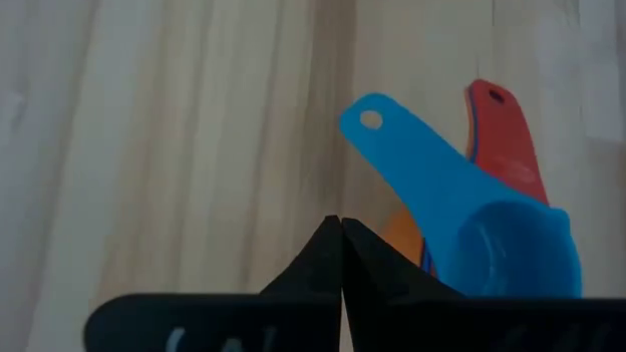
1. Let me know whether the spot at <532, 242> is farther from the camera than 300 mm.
No.
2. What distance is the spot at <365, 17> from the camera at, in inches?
Approx. 8.3 in.
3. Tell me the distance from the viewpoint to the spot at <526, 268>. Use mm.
Approx. 150 mm.
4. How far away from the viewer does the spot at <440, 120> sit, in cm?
Approx. 21.4 cm.
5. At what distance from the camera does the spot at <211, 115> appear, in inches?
Approx. 6.9 in.
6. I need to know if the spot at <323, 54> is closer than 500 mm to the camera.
Yes.
